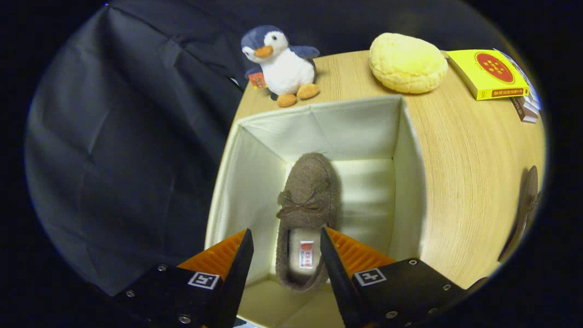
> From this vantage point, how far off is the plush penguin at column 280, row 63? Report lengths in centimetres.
31.9
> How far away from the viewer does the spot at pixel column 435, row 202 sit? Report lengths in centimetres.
21.7
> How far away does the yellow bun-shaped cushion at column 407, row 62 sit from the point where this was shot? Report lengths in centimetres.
21.4
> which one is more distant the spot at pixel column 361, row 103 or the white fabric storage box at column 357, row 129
white fabric storage box at column 357, row 129
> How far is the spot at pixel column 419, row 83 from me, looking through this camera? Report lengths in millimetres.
234
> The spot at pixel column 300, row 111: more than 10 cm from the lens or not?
yes
